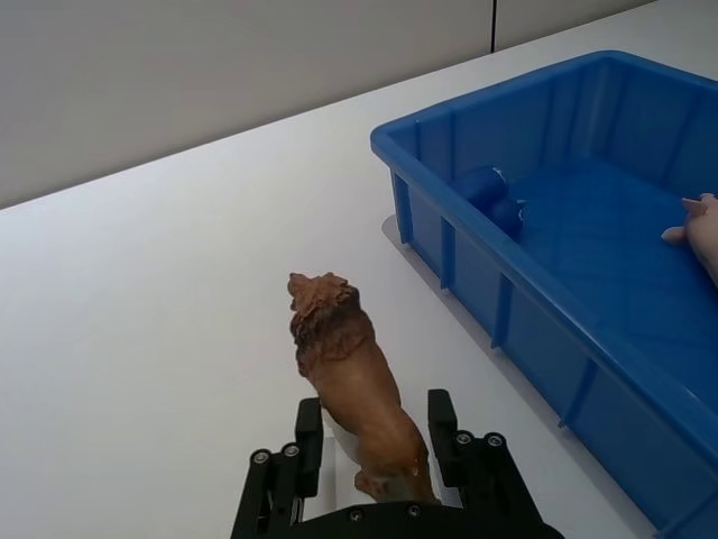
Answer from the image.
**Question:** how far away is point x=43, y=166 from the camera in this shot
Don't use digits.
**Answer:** Thirty-eight centimetres

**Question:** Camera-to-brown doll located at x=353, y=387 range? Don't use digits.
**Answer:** Sixteen centimetres

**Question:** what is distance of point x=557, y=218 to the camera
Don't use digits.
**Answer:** Twenty-seven centimetres

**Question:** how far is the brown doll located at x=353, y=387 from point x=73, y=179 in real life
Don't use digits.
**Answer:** Thirty-seven centimetres

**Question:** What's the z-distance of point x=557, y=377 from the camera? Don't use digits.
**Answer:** Seventeen centimetres

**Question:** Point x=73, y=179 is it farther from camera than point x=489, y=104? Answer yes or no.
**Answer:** Yes

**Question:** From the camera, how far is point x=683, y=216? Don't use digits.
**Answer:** Twenty-six centimetres

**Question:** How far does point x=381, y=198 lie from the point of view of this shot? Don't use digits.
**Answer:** Thirty-two centimetres

